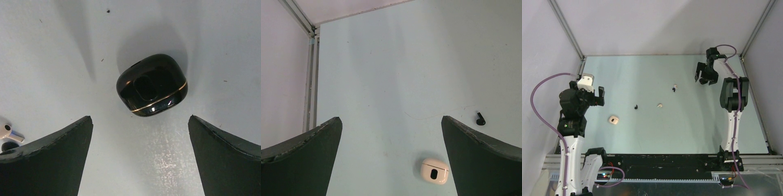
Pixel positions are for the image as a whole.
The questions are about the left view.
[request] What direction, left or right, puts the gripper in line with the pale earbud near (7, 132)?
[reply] left
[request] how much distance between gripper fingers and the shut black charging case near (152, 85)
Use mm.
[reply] 33
